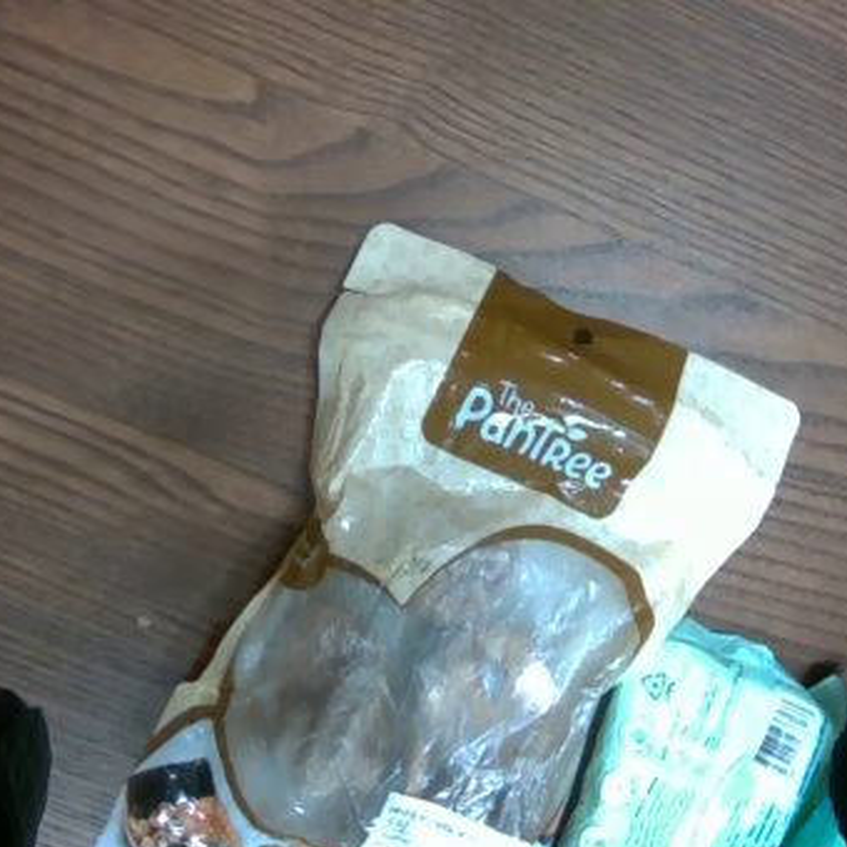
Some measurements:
**Question:** If the robot exchanged the positions of the Pantree pouch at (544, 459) and the teal packet at (711, 736), would the teal packet at (711, 736) appear on the right or left of the Pantree pouch?
**Answer:** left

**Question:** Would pushing the Pantree pouch to the left, as seen from the camera, move it toward the teal packet at (711, 736)?
**Answer:** no

